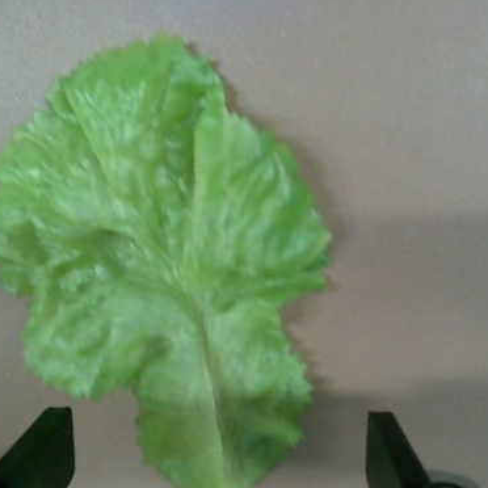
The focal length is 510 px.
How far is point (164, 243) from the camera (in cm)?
17.7
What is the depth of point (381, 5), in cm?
16.4
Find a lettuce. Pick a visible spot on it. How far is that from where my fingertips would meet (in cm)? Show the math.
Where the fingertips would meet: at (224, 423), depth ≈ 16.4 cm
Lettuce: at (154, 222), depth ≈ 17.6 cm
Ahead = object depth − fingertip depth = 17.6 − 16.4 = 1.2 cm
Right of the fingertips ≈ -2.5 cm
Down from the fingertips ≈ -6.5 cm
Total distance = √(ahead² + right² + down²) = √(1.2² + (-2.5)² + (-6.5)²) = 7.1 cm
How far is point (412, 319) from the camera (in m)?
0.18
